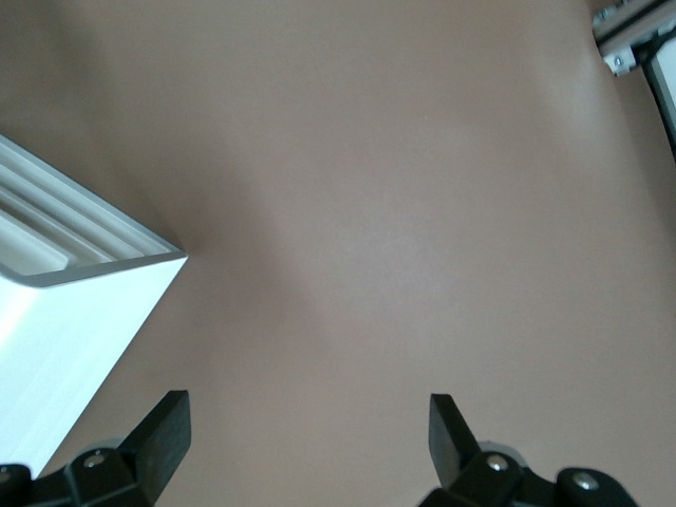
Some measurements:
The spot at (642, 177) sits 511 mm from the camera.
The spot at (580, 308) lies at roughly 519 mm from the camera.
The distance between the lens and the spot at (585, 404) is 527 mm.
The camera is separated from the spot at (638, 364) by 527 mm.
